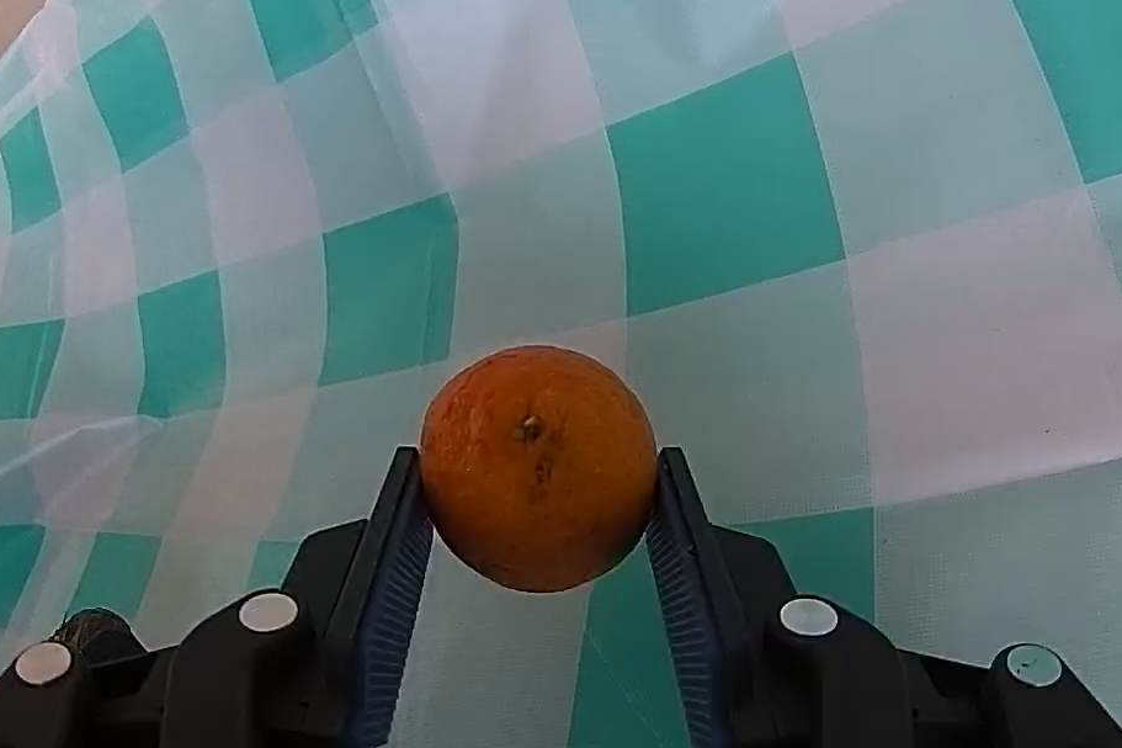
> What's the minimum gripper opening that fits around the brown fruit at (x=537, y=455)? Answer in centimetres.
Around 3.5cm, I'd say.
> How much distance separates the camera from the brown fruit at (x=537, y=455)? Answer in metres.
It's about 0.103m away.
